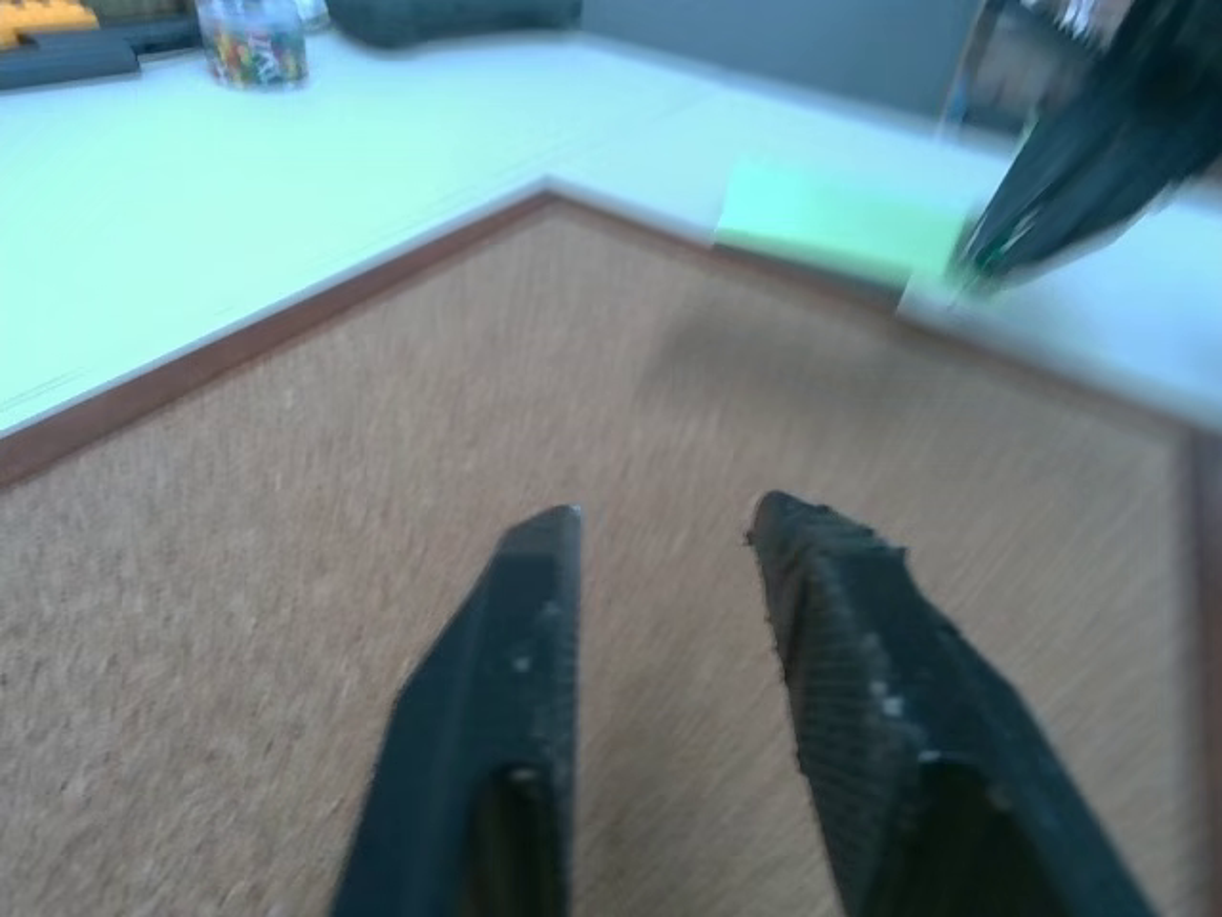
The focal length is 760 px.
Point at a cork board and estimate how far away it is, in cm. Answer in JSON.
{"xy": [231, 577], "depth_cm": 16.9}
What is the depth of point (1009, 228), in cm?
18.6
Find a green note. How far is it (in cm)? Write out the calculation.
Position in the image: (799, 214)
Endpoints: (727, 195), (953, 251)
Size in pixels = √((953 − 727)² + (251 − 195)²) = 233 px
Real size ≈ 6.5 cm
Depth = focal length × real size ÷ size in pixels = 760 × 6.5 ÷ 233 = 21.2 cm
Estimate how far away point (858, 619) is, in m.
0.068
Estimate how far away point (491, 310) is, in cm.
27.8
